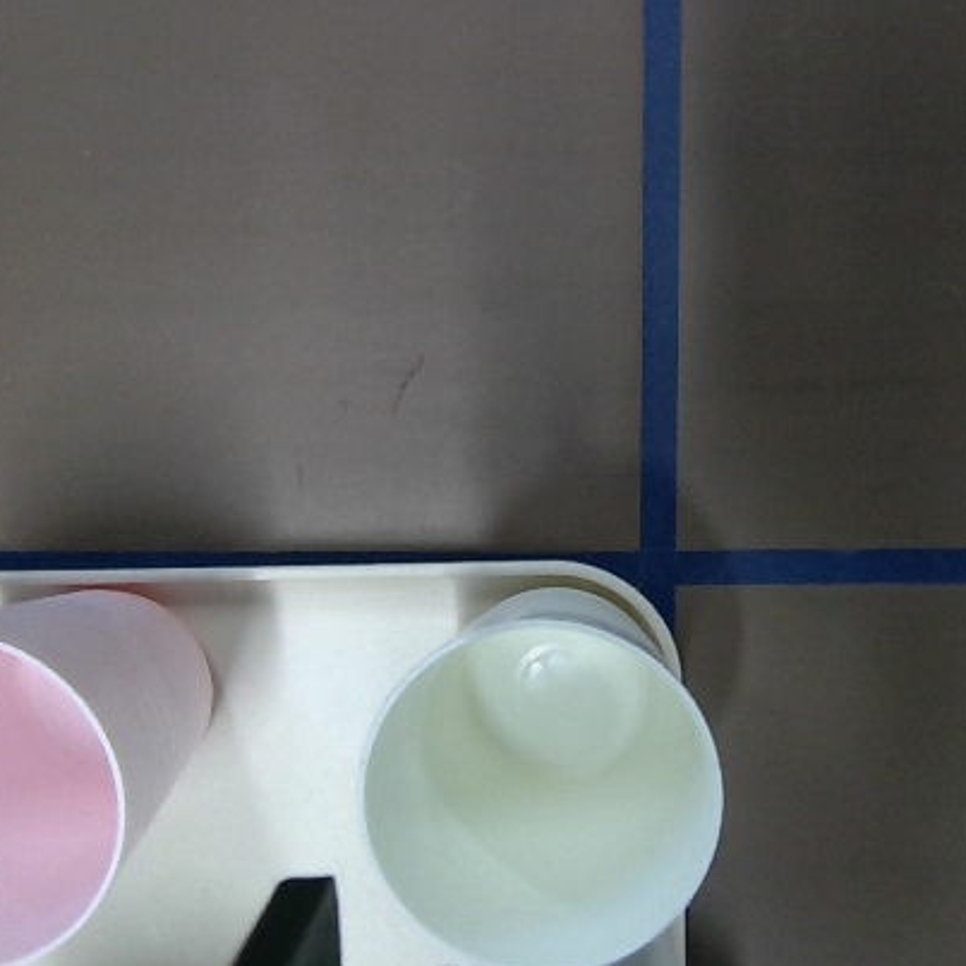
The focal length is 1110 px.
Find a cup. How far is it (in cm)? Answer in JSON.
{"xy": [13, 741], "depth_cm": 29.4}
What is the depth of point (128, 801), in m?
0.23
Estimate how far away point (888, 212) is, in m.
0.30
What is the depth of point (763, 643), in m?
0.31
